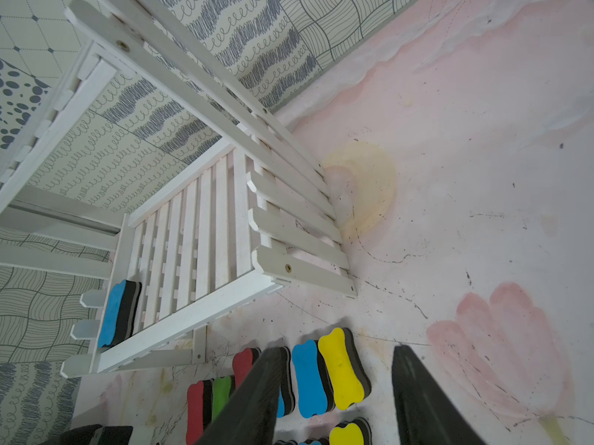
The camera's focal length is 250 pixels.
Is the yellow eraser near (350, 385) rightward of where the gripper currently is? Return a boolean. true
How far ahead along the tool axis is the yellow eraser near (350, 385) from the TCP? 10 cm
